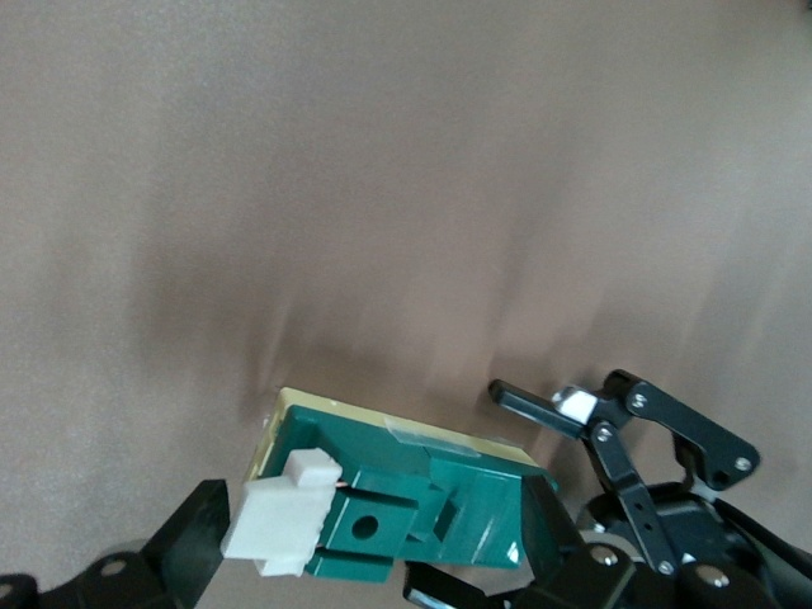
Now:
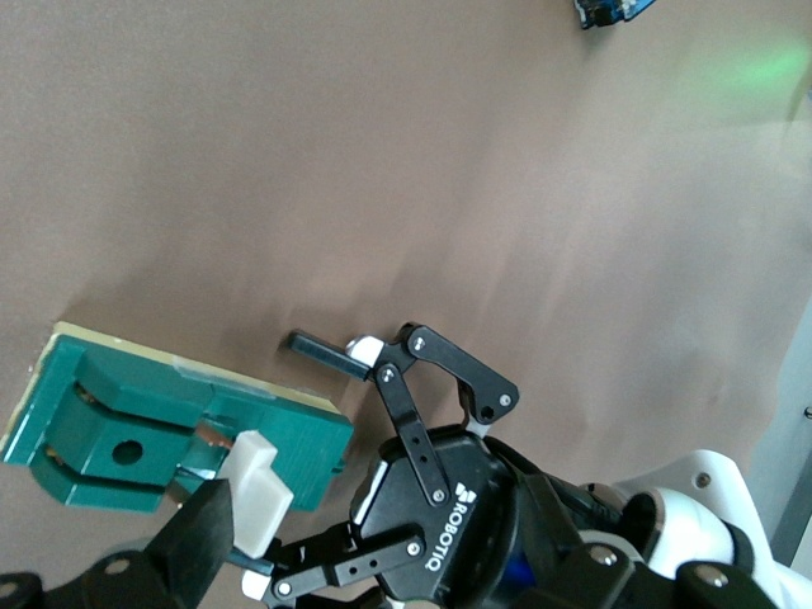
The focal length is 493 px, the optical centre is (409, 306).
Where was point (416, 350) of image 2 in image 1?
[635, 408]
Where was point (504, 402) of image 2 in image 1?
[742, 467]
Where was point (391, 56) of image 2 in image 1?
[590, 84]
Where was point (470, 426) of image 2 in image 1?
[695, 489]
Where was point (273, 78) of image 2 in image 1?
[473, 126]
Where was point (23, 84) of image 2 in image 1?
[257, 169]
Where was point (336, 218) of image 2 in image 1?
[533, 263]
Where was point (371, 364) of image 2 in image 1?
[583, 421]
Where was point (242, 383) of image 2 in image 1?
[448, 441]
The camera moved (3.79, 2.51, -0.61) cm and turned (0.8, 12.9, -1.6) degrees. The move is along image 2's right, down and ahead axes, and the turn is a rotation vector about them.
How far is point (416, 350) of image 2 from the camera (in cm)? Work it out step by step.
Match in image 1: (635, 408)
Lens distortion: small
Without the rotation = (635, 408) rotated by (-0.8, -12.9, 1.6) degrees = (509, 412)
Shift in x = 509 − 416 = 93 px
Pixels from centre = 509 − 409 = 100 px
Depth = (focal length × move right − pixels from centre × move ahead) ÷ shift = (493 × 3.79 − 100 × (-0.61)) ÷ 93 = (1868.47 − (-61)) ÷ 93 = 1929.47 ÷ 93 = 20.7 cm
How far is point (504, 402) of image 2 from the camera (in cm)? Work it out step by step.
Match in image 1: (742, 467)
Lens distortion: small
Without the rotation = (742, 467) rotated by (-0.8, -12.9, 1.6) degrees = (597, 463)
Shift in x = 597 − 504 = 93 px
Pixels from centre = 597 − 409 = 188 px
Depth = (focal length × move right − pixels from centre × move ahead) ÷ shift = (493 × 3.79 − 188 × (-0.61)) ÷ 93 = (1868.47 − (-114.68)) ÷ 93 = 1983.15 ÷ 93 = 21.3 cm
